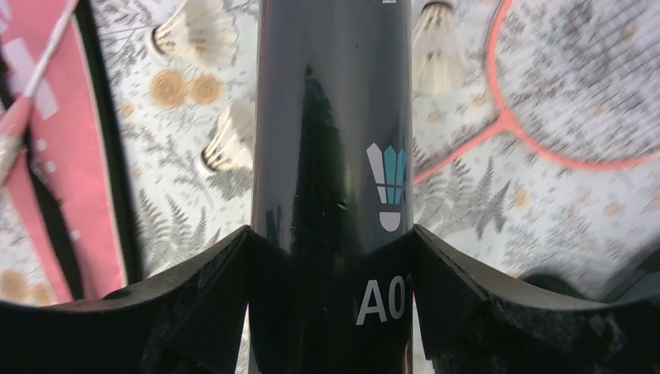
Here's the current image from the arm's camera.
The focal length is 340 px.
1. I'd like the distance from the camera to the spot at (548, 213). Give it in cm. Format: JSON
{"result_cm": 30.5}
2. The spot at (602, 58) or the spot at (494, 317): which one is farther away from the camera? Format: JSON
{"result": "spot at (602, 58)"}
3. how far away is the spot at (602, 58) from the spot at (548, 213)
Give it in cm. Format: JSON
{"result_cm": 14.0}
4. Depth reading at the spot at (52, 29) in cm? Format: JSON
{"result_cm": 33.8}
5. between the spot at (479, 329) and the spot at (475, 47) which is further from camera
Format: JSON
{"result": "spot at (475, 47)"}
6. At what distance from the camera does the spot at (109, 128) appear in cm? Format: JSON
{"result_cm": 34.3}
